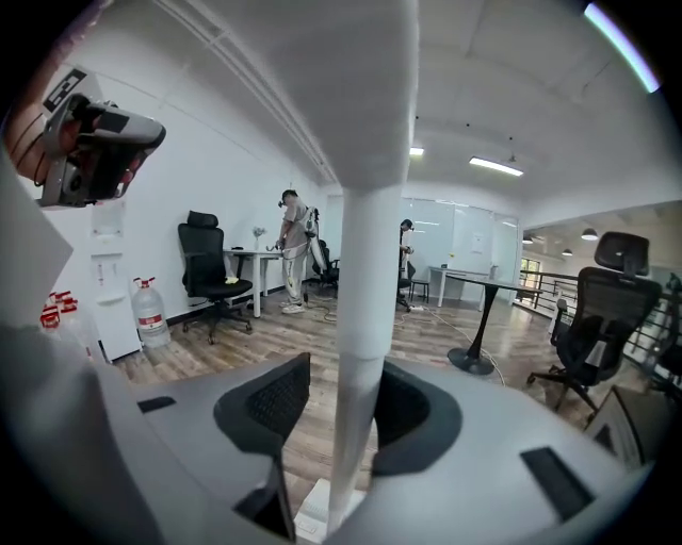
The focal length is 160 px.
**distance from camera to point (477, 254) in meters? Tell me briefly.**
Approximately 3.2 m.

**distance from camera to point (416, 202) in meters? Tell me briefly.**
Approximately 3.5 m.

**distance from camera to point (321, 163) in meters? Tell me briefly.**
Approximately 3.0 m.

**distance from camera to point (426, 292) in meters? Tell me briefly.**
Approximately 3.5 m.

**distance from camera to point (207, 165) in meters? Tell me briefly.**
Approximately 1.2 m.

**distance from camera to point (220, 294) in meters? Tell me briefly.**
Approximately 1.1 m.

